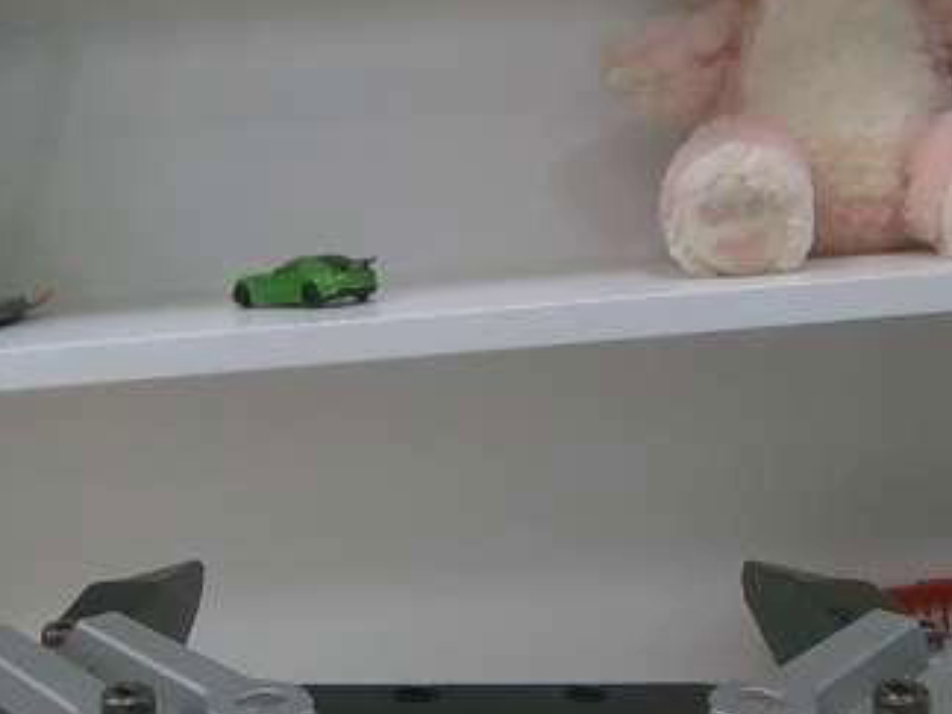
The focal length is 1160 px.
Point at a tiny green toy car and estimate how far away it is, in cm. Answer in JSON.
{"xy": [315, 280], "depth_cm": 55.6}
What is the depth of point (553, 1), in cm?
71.5
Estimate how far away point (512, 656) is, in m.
0.764
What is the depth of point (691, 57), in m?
0.617
